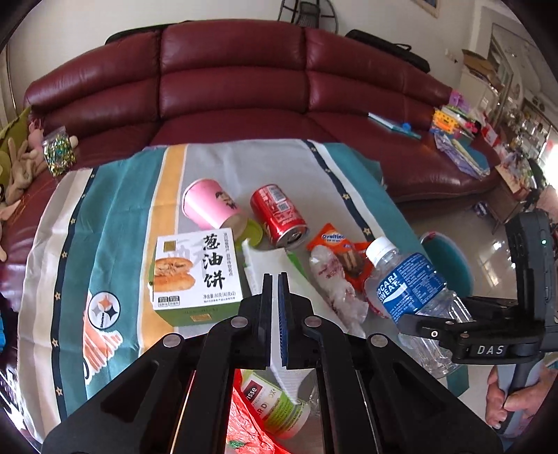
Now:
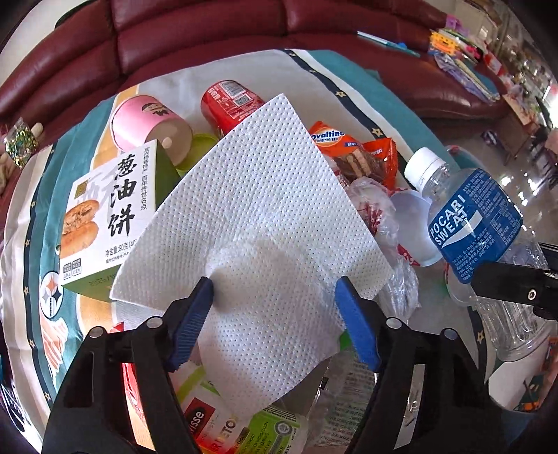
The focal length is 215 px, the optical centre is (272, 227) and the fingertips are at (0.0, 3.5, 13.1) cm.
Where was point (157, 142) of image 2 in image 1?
[231, 230]
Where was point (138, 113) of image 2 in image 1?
[214, 200]
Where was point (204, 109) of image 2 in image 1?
[252, 202]
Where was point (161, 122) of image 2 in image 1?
[233, 215]
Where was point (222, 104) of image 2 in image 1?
[269, 207]
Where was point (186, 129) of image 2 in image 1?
[244, 218]
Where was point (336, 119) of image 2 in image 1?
[341, 221]
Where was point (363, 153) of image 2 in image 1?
[353, 252]
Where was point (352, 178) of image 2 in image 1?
[345, 268]
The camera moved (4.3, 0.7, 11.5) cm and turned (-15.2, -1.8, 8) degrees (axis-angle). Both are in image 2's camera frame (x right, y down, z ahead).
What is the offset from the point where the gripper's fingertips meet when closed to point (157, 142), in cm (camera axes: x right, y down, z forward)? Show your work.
Match in image 1: (231, 230)
Lens distortion: too large to triangulate
Depth ≈ 13.9 cm
Right of the camera ≈ -8.8 cm
Down from the camera ≈ -6.5 cm
Offset = (right, down, depth) − fingertips = (-8.8, -6.5, 13.9) − (0.0, 3.5, 13.1) = (-8.8, -10.0, 0.8) cm
Between the fingers? no
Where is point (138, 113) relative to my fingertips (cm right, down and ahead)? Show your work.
Match in image 1: (214, 200)
Lens distortion: too large to triangulate
Depth ≈ 15.1 cm
Right of the camera ≈ -12.5 cm
Down from the camera ≈ -10.6 cm
Offset = (right, down, depth) − fingertips = (-12.5, -10.6, 15.1) − (0.0, 3.5, 13.1) = (-12.5, -14.1, 2.0) cm
Between the fingers? no
